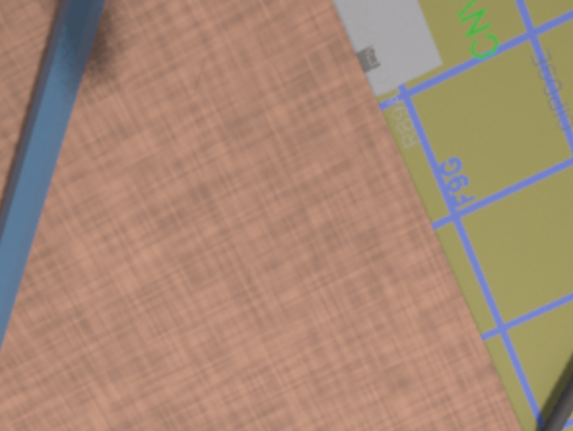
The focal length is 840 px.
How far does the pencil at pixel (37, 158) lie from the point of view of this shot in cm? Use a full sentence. The pencil at pixel (37, 158) lies at roughly 22.5cm from the camera.
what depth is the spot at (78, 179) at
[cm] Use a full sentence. The z-distance from the camera to the spot at (78, 179) is 23.8cm.
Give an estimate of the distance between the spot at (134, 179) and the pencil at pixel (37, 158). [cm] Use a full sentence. The 3D distance between the spot at (134, 179) and the pencil at pixel (37, 158) comes to 2.9cm.
